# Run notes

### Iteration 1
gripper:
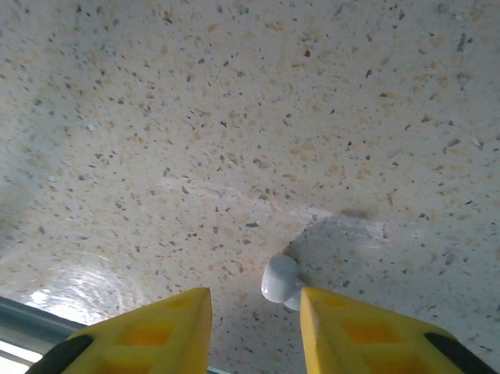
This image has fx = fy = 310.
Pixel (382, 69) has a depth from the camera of 10.1 cm.
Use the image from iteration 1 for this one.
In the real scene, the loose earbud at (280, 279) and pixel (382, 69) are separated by 9.0 cm, point to point.

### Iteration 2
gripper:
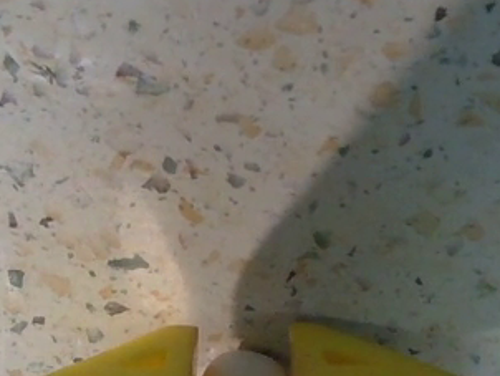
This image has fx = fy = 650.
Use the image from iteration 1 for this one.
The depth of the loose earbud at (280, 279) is 13.1 cm.
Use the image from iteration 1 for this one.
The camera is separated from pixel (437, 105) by 10.1 cm.
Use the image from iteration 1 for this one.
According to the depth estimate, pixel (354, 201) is 11.9 cm from the camera.
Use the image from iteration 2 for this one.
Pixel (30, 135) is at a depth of 8.3 cm.
